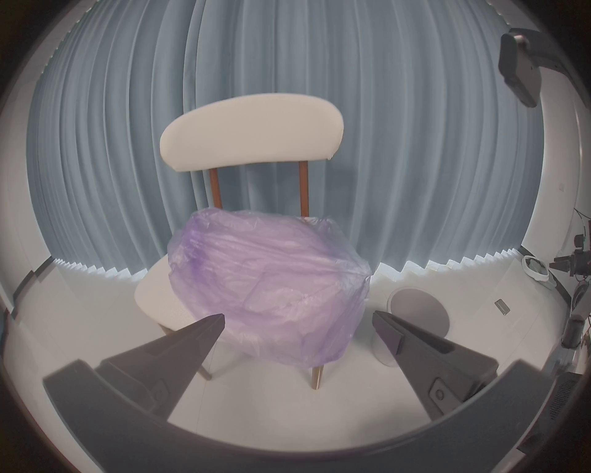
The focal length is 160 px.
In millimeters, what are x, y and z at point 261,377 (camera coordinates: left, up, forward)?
(116, -481, 428)

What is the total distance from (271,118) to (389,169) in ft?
1.616

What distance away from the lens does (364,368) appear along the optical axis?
442 mm

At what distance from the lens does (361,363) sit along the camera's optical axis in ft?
1.511

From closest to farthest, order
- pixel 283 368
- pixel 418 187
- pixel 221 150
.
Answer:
pixel 221 150
pixel 283 368
pixel 418 187

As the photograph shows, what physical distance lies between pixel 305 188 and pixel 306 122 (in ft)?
0.687

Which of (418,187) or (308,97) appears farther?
(418,187)

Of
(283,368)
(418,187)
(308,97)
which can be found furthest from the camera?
(418,187)

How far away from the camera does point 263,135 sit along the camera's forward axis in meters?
0.354

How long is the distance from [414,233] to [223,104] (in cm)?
92.7

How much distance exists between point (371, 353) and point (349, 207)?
585 millimetres

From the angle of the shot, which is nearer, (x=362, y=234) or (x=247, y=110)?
(x=247, y=110)

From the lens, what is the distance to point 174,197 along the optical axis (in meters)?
0.593

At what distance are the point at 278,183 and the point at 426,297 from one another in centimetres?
72.2

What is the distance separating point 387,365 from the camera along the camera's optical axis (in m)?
0.436

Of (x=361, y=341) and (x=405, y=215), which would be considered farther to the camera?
(x=405, y=215)

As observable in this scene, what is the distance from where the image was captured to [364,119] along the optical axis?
1.538ft

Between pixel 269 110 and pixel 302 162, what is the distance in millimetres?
179

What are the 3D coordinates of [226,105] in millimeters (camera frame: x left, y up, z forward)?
(169, 322, 301)

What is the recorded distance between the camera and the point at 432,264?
88.3 cm

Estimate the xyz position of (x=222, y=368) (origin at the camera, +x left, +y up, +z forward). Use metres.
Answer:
(0.268, -0.481, 0.447)

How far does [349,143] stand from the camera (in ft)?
1.665

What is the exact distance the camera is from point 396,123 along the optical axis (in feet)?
1.516
